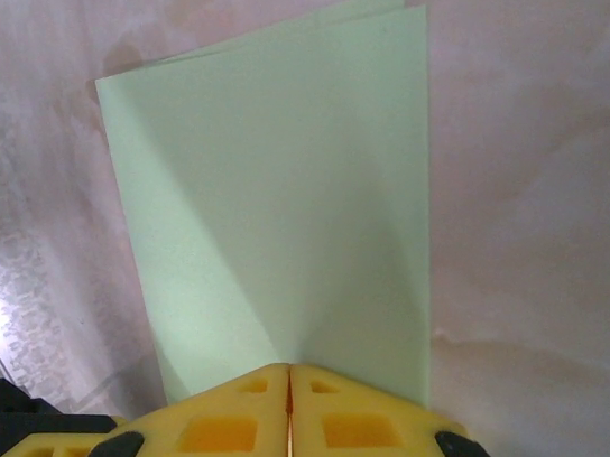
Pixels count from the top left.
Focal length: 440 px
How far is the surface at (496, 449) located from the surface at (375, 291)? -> 29 millimetres
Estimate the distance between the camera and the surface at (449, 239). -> 63 millimetres
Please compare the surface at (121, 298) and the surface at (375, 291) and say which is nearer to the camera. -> The surface at (375, 291)
